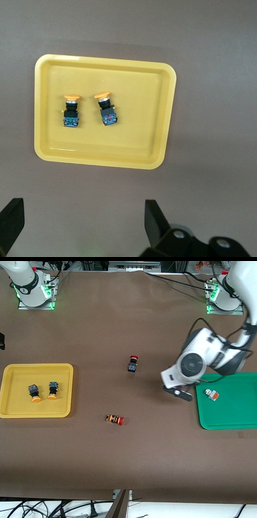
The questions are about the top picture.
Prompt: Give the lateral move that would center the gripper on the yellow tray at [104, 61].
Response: Best guess: 0.024 meters to the right.

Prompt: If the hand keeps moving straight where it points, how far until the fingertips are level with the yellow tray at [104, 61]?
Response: 0.337 meters.

